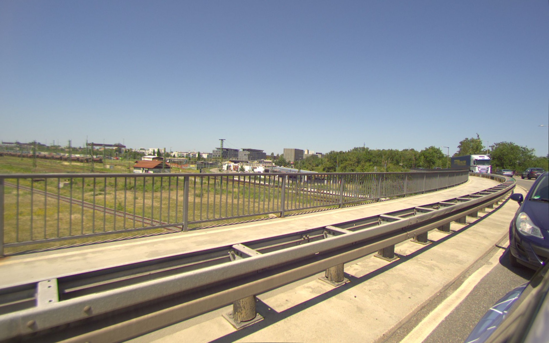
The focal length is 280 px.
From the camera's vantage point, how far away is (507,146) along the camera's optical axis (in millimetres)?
73557

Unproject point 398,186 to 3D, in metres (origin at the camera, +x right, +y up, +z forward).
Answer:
(4.83, -0.66, 10.73)

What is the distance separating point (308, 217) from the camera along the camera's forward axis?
47.7 metres

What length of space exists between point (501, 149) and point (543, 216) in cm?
9197

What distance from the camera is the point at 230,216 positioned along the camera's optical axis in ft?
151

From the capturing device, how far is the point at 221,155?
76.4 metres

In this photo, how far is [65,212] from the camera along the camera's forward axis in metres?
43.4

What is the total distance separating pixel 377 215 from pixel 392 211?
0.94 m

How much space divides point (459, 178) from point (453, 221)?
15.0m

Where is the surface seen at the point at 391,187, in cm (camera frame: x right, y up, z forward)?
(439, -68, 1030)

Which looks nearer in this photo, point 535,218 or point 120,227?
point 535,218

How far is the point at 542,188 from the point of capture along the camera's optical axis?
546cm

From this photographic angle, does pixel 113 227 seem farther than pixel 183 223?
No

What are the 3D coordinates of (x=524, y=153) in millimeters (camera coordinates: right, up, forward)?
(65875, 3629, 73757)

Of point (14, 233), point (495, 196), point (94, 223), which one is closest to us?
point (495, 196)

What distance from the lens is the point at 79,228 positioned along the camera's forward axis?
3478 cm

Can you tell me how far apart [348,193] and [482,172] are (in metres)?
45.2

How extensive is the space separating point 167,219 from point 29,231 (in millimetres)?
15848

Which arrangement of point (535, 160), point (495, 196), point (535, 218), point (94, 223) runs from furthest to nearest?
point (535, 160) > point (94, 223) > point (495, 196) > point (535, 218)

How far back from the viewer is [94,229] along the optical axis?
34568 mm

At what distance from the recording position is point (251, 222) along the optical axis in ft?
137

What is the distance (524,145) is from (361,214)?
90620 millimetres

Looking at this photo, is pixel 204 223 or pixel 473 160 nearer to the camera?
pixel 204 223
